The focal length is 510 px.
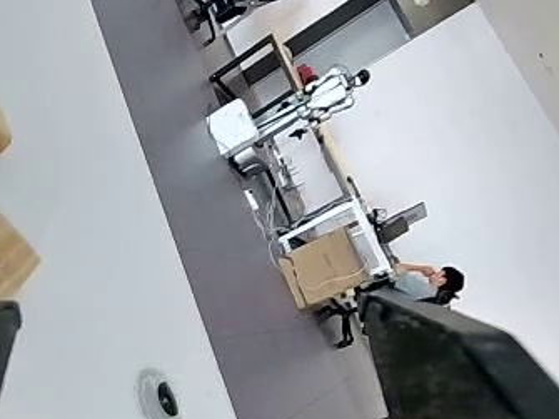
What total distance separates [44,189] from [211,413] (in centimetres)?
22.1

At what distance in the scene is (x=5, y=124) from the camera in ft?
1.05

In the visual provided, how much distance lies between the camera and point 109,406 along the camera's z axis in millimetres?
295

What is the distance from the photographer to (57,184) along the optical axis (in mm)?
362

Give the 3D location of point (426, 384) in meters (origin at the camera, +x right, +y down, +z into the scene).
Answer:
(0.022, 0.027, 0.079)

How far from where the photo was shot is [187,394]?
380 millimetres

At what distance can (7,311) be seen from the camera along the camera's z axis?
0.09 metres

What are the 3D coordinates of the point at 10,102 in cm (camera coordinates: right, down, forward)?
(-19.7, -7.9, 35.7)

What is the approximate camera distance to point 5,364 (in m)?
0.09

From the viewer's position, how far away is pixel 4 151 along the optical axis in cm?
32.2

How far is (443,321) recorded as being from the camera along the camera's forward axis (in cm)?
8.1

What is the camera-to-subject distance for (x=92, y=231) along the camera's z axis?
0.37 meters

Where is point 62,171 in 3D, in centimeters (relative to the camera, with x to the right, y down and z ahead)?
(-16.8, -3.0, 37.5)
